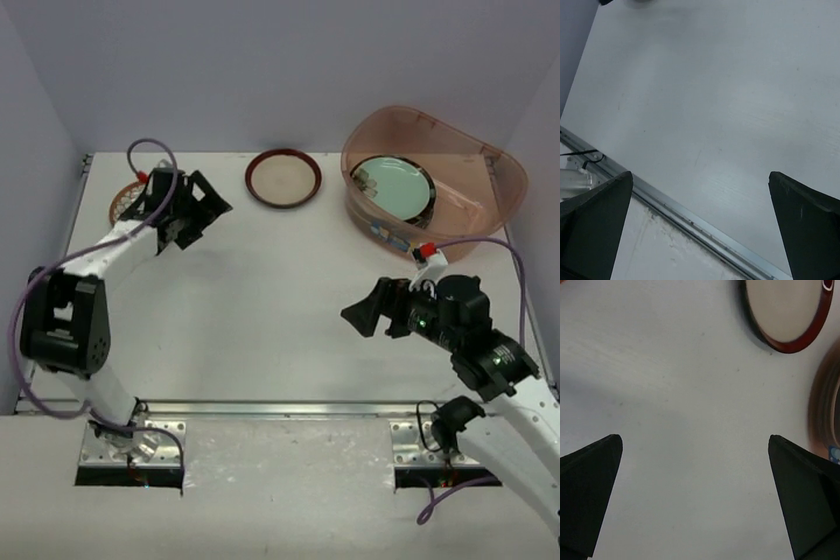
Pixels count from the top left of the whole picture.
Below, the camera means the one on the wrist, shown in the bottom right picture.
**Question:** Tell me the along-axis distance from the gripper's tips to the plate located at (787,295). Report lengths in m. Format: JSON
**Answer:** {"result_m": 0.289}

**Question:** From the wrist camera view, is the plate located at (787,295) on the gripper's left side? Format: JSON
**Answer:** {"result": false}

